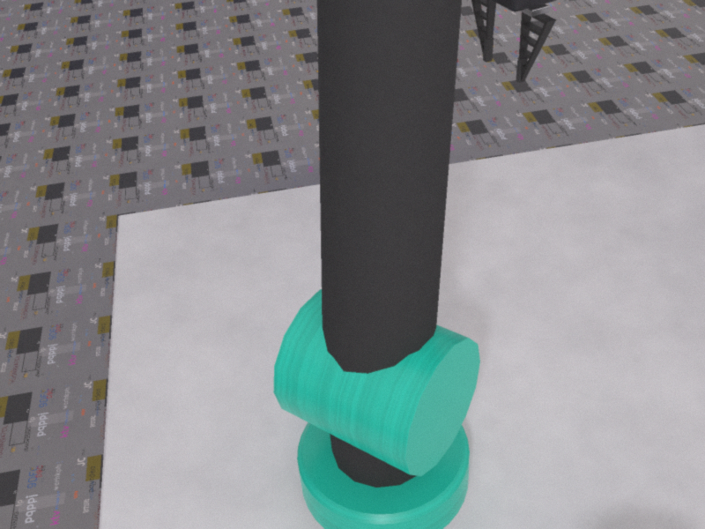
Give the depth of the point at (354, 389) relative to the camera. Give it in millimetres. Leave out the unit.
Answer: 466
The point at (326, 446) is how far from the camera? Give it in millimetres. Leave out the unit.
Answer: 549
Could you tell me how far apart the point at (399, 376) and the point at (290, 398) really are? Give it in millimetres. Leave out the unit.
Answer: 75
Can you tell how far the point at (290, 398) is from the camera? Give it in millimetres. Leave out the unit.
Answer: 495
